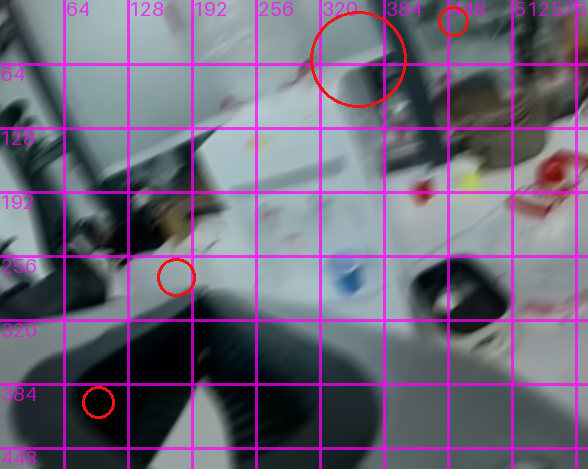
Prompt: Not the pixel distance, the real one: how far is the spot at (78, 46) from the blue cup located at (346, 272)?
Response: ~1597 mm

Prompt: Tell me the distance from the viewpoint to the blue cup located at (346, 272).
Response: ~622 mm

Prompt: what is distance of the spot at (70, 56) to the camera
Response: ~1090 mm

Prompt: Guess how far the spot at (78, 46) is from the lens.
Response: ~1049 mm

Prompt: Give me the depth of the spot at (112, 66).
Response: ~1091 mm

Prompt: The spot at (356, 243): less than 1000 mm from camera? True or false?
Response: true

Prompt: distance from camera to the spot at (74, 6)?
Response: ~910 mm

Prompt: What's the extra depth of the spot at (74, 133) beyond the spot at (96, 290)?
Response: ~344 mm

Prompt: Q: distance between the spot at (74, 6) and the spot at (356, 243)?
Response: ~1621 mm

